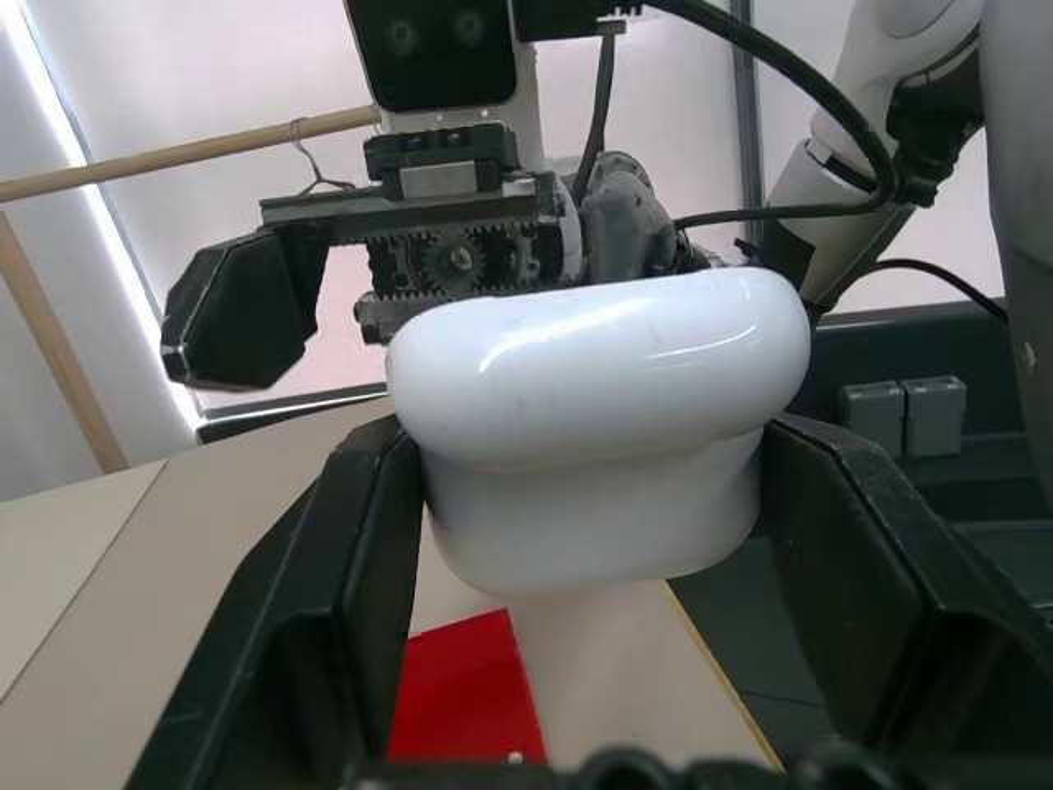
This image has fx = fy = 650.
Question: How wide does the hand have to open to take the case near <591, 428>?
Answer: Just about 47 mm.

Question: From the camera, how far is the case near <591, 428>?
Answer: The case near <591, 428> sits about 78 mm away.

